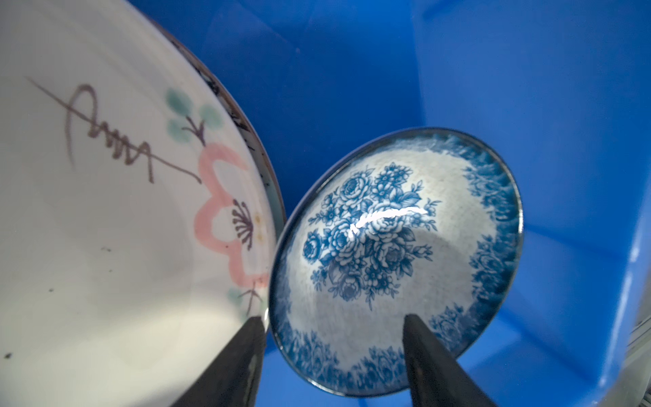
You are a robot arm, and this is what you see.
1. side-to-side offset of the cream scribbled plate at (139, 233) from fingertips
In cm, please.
The side-to-side move that centers the gripper on the cream scribbled plate at (139, 233) is 7 cm left.
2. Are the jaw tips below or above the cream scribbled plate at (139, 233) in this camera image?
In the camera image, the jaw tips are below the cream scribbled plate at (139, 233).
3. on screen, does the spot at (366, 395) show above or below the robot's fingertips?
The spot at (366, 395) appears below the robot's fingertips in the image.
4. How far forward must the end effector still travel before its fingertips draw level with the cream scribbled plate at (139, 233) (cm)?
Along where the gripper points, the separation between its tips and the cream scribbled plate at (139, 233) is 1 cm.
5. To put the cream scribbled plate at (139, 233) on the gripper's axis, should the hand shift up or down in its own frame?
In gripper coordinates, pointing straight at the cream scribbled plate at (139, 233) requires the gripper to move up.
